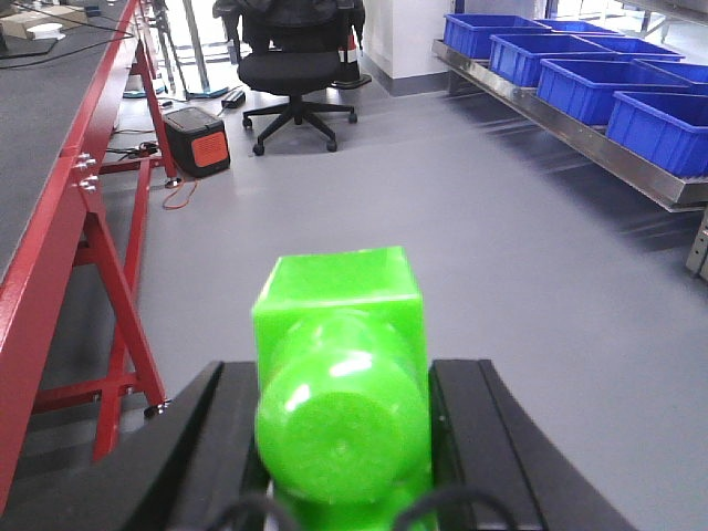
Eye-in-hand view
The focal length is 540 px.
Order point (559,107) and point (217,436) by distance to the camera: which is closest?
point (217,436)
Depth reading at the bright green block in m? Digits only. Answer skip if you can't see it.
0.09
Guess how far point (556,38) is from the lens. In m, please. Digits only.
2.50
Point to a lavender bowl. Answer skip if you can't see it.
skip
